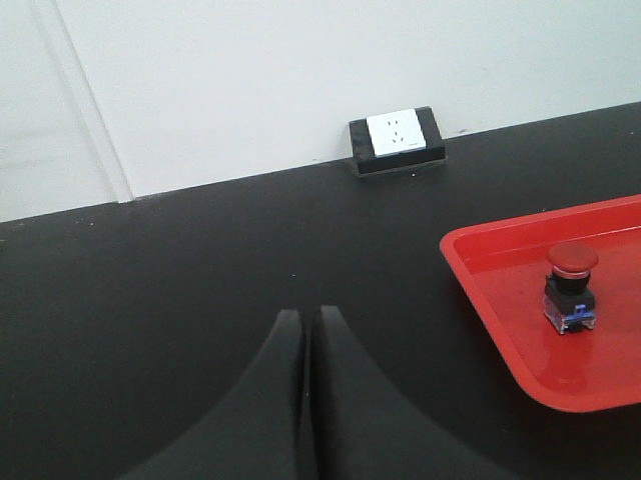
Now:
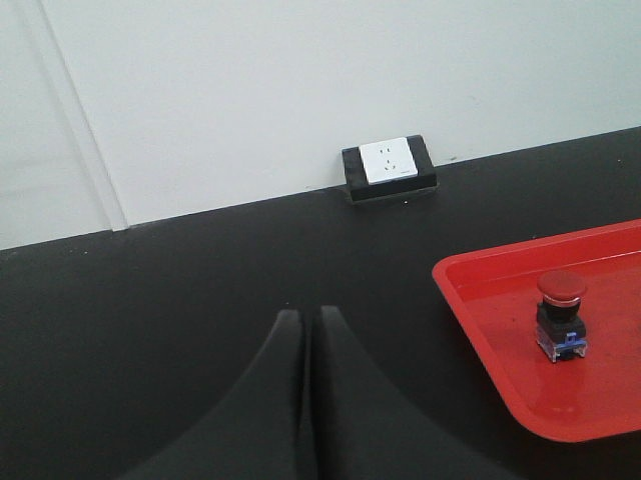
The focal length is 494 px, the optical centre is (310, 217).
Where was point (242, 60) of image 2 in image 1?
[248, 28]
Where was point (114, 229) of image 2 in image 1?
[120, 201]
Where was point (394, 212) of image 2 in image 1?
[401, 185]
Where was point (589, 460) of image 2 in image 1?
[596, 430]
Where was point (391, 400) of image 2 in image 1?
on the gripper
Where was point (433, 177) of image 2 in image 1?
[441, 150]
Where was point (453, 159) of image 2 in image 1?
[462, 131]
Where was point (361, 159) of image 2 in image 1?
[368, 131]
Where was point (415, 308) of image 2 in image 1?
[422, 280]
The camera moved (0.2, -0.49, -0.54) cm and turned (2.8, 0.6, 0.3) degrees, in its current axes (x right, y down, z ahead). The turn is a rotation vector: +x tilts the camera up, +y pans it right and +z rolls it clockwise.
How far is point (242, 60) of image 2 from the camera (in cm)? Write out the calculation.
Match in image 1: (248, 28)
Lens distortion: small
Without the rotation = (248, 28) rotated by (-2.8, -0.6, -0.3) degrees = (243, 55)
Shift in y = 55 - 60 = -5 px, too small to triangulate
Depth by eye ≈ 82.2 cm
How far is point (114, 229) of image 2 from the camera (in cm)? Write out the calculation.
Match in image 1: (120, 201)
Lens distortion: small
Without the rotation = (120, 201) rotated by (-2.8, -0.6, -0.3) degrees = (114, 226)
Shift in y = 226 - 229 = -3 px, too small to triangulate
Depth by eye ≈ 92.8 cm
